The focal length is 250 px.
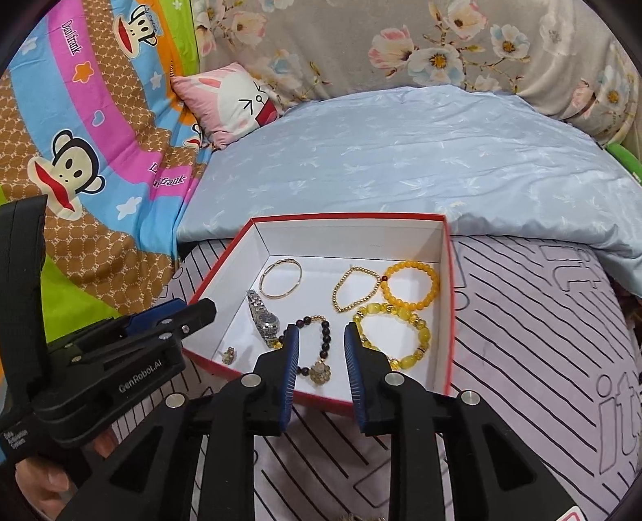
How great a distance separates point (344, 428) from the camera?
167 mm

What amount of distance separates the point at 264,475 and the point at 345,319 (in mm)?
169

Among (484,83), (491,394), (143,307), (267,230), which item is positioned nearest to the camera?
(491,394)

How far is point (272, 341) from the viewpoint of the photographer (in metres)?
0.24

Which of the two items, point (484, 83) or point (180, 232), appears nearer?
point (180, 232)

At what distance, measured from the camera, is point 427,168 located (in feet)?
1.17

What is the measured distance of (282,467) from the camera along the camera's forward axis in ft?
0.50

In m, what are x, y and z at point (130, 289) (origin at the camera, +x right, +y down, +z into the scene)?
(-0.359, 0.051, 0.374)

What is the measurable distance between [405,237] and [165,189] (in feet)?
1.67

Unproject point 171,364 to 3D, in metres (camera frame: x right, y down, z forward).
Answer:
(-0.069, 0.047, 0.094)

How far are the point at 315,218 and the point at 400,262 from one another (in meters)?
0.11

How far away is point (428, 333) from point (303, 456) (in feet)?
0.49

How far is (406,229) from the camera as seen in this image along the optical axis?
250 millimetres

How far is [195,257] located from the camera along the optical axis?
39.3 centimetres

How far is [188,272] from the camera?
1.214 ft

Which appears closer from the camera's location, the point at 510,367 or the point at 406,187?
the point at 510,367

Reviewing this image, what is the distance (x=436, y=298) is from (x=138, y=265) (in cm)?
49.1

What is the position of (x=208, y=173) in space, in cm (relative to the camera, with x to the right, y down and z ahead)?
(-29.4, -23.2, 59.2)

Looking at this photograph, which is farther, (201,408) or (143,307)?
(143,307)

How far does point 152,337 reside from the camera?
10.1 centimetres

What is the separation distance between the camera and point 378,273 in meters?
0.28

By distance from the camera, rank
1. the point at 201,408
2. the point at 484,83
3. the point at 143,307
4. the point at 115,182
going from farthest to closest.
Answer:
the point at 484,83 > the point at 115,182 > the point at 143,307 > the point at 201,408

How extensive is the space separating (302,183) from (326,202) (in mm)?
82
